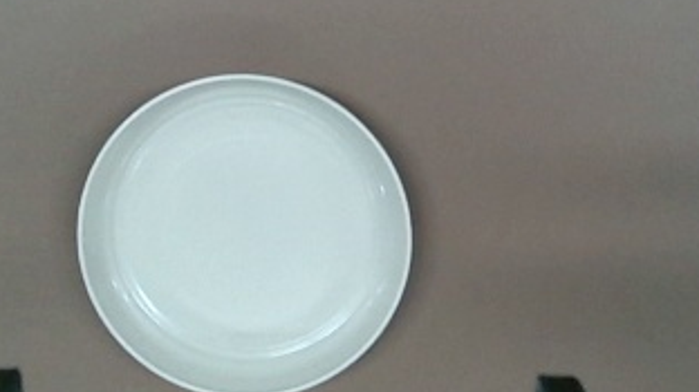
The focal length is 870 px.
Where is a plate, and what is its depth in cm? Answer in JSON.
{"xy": [245, 227], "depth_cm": 53.2}
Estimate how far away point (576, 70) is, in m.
0.520
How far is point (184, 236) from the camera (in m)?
0.534
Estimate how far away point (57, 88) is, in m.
0.532
